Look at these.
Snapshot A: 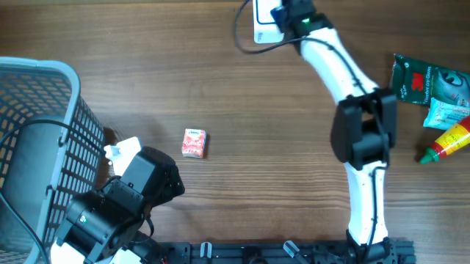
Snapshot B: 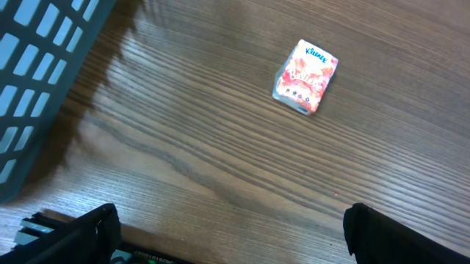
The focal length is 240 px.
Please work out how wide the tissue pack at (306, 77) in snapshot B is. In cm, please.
Around 5.8 cm
